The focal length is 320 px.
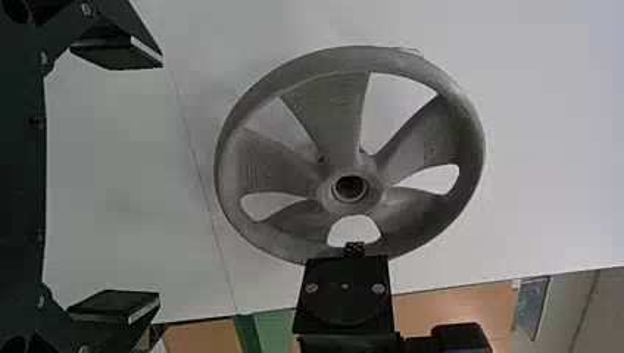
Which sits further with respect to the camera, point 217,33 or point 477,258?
point 477,258

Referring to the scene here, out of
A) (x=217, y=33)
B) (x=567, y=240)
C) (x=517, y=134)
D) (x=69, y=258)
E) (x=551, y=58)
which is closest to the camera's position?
(x=217, y=33)

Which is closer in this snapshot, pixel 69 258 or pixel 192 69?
pixel 192 69

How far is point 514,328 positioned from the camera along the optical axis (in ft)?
5.465

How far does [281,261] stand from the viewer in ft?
1.698

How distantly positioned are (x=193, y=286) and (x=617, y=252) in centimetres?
73.7

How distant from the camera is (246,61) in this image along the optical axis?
1.264ft

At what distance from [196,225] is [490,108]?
453mm

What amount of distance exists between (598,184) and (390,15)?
16.74 inches

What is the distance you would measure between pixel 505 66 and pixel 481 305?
1.293m

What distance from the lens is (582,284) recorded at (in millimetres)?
1968

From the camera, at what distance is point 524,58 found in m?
0.404

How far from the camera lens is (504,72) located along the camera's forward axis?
41.0 centimetres

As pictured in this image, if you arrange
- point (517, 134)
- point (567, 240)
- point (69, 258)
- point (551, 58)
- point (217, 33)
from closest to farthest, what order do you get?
point (217, 33) < point (551, 58) < point (517, 134) < point (69, 258) < point (567, 240)

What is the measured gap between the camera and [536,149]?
460mm

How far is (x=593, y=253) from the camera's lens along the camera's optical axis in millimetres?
553

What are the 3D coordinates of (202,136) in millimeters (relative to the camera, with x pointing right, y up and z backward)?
(-145, 57, -422)

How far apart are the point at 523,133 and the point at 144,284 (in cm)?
62.9

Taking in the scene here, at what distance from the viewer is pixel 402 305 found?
52.42 inches

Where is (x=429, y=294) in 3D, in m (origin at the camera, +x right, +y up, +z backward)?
(0.492, -0.486, -1.321)

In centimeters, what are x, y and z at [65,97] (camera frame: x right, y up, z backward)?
(-30.6, 10.1, -39.2)

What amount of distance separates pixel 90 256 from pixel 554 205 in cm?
73.9

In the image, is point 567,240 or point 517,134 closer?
point 517,134
